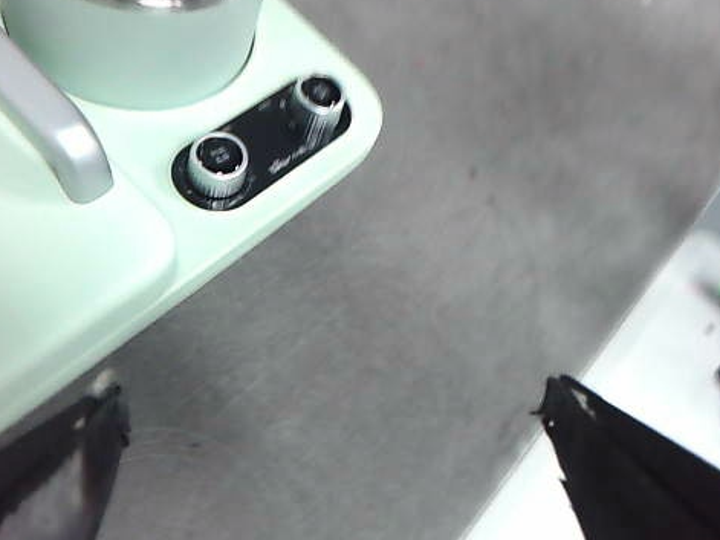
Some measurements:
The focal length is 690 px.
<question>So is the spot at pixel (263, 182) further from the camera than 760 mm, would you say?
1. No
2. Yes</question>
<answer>1</answer>
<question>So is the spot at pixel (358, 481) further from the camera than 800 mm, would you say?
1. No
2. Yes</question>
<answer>1</answer>
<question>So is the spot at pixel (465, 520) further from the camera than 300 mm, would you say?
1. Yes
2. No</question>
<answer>1</answer>
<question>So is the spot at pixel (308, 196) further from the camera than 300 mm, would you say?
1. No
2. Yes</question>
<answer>2</answer>
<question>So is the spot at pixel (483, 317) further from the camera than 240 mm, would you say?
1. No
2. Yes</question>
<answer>2</answer>
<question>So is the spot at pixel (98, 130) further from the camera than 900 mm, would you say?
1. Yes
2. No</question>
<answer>2</answer>
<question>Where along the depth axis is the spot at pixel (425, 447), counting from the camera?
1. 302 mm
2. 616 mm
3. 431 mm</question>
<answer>3</answer>
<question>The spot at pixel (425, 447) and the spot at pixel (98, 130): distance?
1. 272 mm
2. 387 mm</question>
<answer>1</answer>
